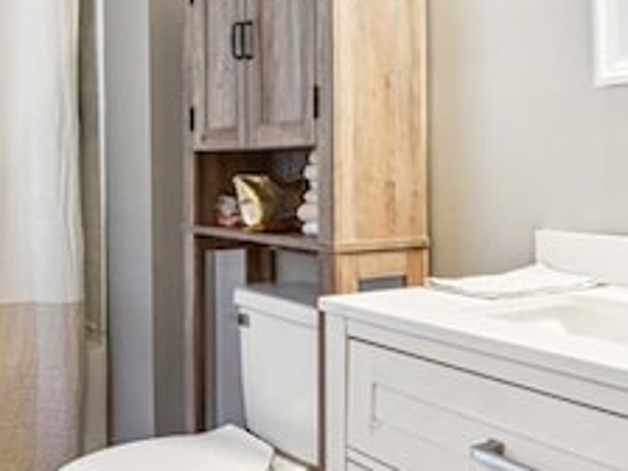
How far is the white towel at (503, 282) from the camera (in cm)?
133.6
